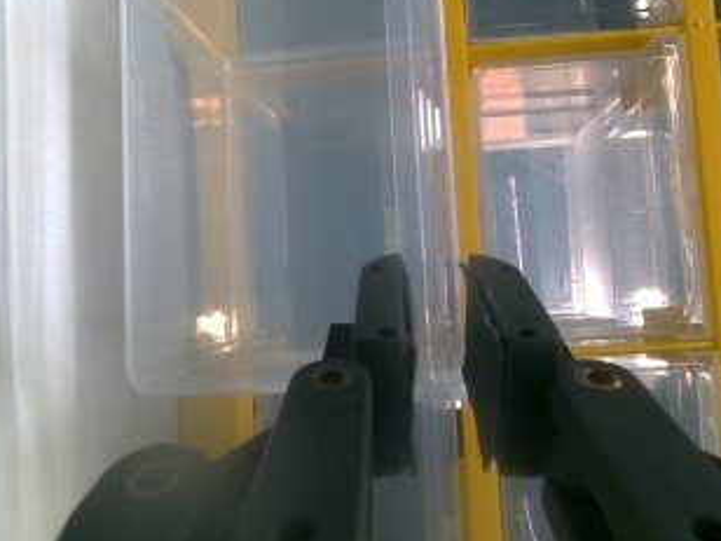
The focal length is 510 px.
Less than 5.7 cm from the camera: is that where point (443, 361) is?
No

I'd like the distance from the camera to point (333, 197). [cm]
Around 18.9 cm

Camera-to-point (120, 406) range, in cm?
Around 16.2 cm

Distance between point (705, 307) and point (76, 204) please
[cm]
Around 21.7 cm

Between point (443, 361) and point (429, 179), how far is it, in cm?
Around 3.1 cm

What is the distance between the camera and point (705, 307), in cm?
Around 18.4 cm

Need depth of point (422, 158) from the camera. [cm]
Around 8.5 cm

